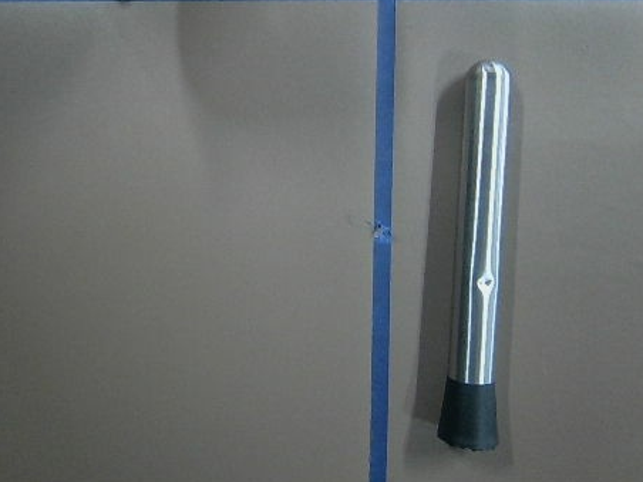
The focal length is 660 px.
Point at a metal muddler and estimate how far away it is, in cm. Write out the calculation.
Location: (468, 403)
Opposite edges: (467, 448), (482, 61)
Span in pixels = √((482 - 467)² + (448 - 61)²) = 387 px
Physical span ≈ 20.6 cm
Depth = focal length · physical span / span in pixels = 660 · 20.6 / 387 = 35.1 cm
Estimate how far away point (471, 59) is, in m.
0.365
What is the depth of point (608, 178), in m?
0.366
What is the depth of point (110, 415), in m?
0.386
